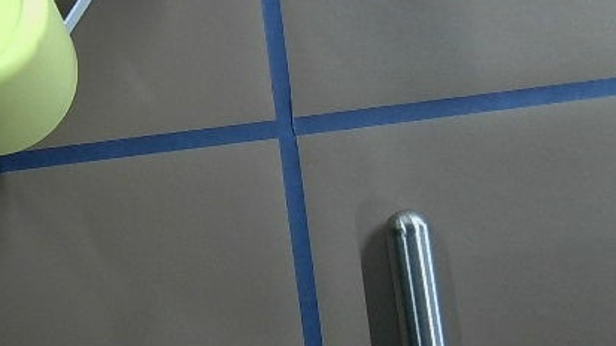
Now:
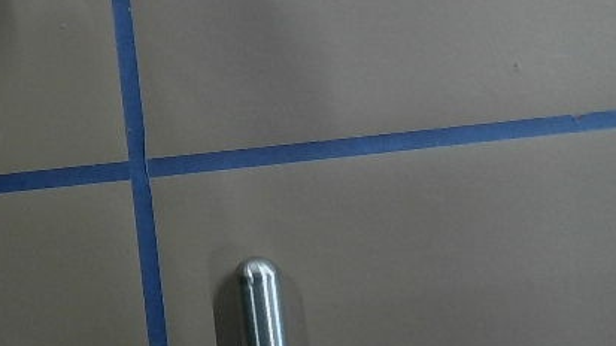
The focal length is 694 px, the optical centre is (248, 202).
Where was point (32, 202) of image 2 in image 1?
[182, 161]
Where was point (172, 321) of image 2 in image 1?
[321, 276]
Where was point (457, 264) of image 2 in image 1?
[598, 216]
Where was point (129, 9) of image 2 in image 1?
out of view
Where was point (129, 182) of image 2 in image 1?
[276, 141]
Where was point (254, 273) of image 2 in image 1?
[406, 225]
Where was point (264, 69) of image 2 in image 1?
[406, 27]
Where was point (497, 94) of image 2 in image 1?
out of view
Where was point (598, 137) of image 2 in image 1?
out of view
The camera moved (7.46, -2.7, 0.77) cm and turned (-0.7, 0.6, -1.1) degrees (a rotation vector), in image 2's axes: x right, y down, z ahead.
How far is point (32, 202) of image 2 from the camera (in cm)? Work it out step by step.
Match in image 1: (182, 161)
Lens distortion: small
With the camera's turn undone = (182, 161) rotated by (0.7, -0.6, 1.1) degrees = (175, 151)
Parallax in x = 175 − 32 = 143 px
Pixels from centre = 175 − 248 = -73 px
Depth = (focal length × move right − pixels from centre × move ahead) / parallax = (694 × 7.46 − (-73) × 0.77) / 143 = (5177.24 − (-56.21)) / 143 = 5233.45 / 143 = 36.6 cm
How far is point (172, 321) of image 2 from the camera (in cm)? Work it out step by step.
Match in image 1: (321, 276)
Lens distortion: small
With the camera's turn undone = (321, 276) rotated by (0.7, -0.6, 1.1) degrees = (312, 269)
Parallax in x = 312 − 172 = 140 px
Pixels from centre = 312 − 248 = 64 px
Depth = (focal length × move right − pixels from centre × move ahead) / parallax = (694 × 7.46 − 64 × 0.77) / 140 = (5177.24 − 49.28) / 140 = 5127.96 / 140 = 36.6 cm
